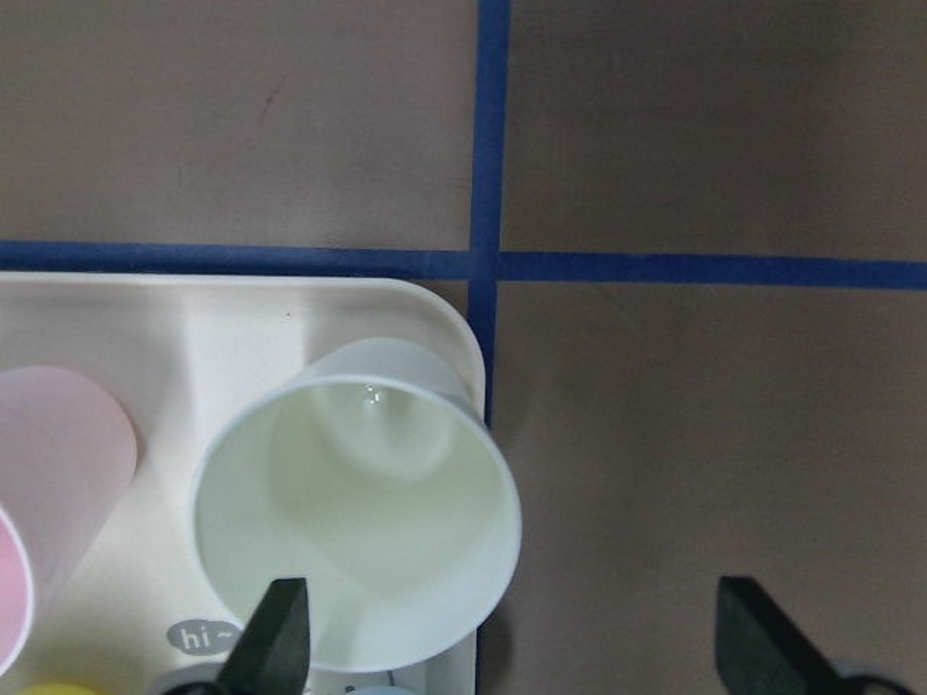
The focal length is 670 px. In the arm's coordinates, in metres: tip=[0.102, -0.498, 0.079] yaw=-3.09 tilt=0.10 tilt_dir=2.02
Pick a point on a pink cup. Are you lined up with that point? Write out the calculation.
Pink cup: pixel (65, 433)
Going straight down, the gripper lands at: (516, 576)
Gap right in the picture ~ -0.126 m
Gap up in the picture ~ 0.030 m
Picture right, in the arm's axes = (cos(yaw), sin(yaw)) = (cos(-3.09), sin(-3.09)) = (-0.999, -0.052)
Picture up, in the arm's axes = (-sin(yaw), cos(yaw)) = (0.052, -0.999)
Move = gap right * picture right + gap up * picture up = -0.126 * (-0.999, -0.052) + 0.030 * (0.052, -0.999) = (0.127, -0.023) m
Goal = tip + move = (0.102, -0.498) + (0.127, -0.023) = (0.229, -0.521) m
Length of the move = sqrt(0.127**2 + (-0.023)**2) = 0.129 m
Lined up (within 0.02 m)? 0.129 >= 0.02, so no
